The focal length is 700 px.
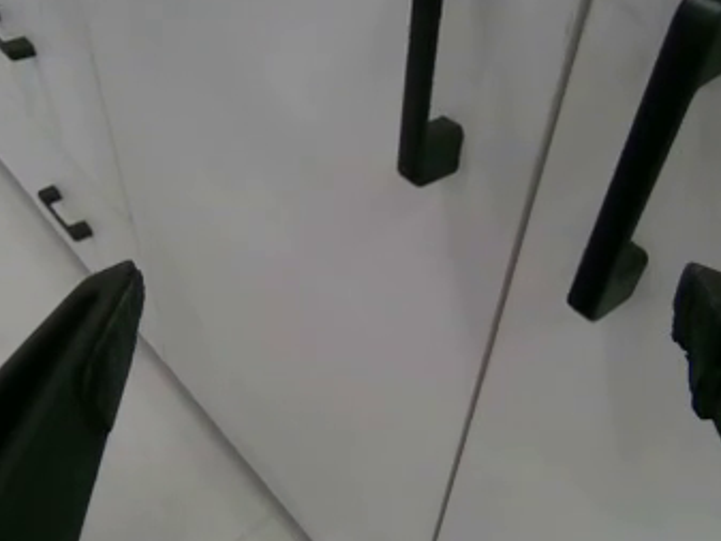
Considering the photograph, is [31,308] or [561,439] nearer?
[561,439]

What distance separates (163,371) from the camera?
88.7 cm

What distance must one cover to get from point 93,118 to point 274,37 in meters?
0.328

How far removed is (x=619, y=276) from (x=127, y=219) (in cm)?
52.4

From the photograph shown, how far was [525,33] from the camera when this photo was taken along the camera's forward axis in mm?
199

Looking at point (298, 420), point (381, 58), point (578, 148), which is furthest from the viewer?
point (298, 420)

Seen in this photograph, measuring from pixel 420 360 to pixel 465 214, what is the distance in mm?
93

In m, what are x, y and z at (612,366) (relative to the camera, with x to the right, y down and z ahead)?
(0.080, 0.031, 0.222)

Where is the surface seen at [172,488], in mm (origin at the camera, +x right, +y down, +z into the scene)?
(-215, 248, 780)

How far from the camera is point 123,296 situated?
11.5 cm

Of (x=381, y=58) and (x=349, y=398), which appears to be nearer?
(x=381, y=58)

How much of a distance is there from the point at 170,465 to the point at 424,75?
693mm

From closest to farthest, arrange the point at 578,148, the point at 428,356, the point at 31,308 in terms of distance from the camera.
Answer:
1. the point at 578,148
2. the point at 428,356
3. the point at 31,308

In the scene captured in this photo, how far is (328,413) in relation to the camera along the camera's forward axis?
441 mm

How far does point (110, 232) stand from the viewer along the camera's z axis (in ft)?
2.297

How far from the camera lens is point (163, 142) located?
1.541 ft

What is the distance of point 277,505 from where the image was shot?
0.761 m

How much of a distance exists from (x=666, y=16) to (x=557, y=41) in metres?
0.034

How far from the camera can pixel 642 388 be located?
0.709 feet

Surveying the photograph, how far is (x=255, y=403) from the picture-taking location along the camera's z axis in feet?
1.828

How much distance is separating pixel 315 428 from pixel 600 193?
31.8 centimetres

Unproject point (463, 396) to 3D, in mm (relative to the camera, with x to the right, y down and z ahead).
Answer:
(44, 56, 304)

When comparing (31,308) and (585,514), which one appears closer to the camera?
(585,514)
